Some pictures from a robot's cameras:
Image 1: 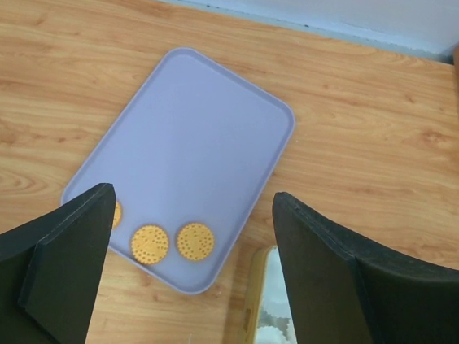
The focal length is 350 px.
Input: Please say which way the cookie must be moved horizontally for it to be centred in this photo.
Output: Right
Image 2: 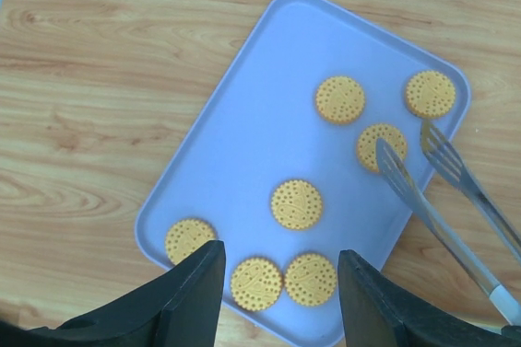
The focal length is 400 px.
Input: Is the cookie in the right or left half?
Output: Right
